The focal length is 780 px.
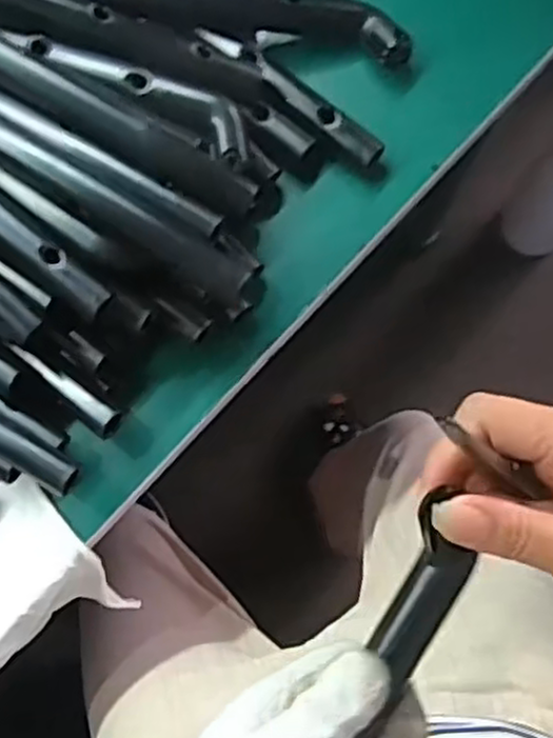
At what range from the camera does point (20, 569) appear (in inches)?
18.78

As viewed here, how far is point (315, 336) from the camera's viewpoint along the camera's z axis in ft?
4.168

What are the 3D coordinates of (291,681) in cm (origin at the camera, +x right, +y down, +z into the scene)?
(0.6, 13.8, 32.7)

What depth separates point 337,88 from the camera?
0.567 metres

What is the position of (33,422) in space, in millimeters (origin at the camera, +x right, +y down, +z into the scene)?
(-148, 34, 457)

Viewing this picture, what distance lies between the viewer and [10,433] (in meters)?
0.445

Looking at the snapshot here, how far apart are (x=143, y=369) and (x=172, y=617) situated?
241 mm

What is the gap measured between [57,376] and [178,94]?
178 mm

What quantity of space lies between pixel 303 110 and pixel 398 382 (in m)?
0.876

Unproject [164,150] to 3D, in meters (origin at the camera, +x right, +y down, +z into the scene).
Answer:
(-0.067, -0.120, 0.471)

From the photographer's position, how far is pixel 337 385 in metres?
1.325

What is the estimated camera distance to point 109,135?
1.534 ft

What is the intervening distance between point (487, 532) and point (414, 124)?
347 mm

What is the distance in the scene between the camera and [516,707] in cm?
49.6

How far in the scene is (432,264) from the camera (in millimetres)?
1315

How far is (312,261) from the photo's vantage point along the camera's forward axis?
0.553 metres

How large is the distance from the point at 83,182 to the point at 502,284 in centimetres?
102.7

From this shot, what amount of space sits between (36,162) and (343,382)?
931mm
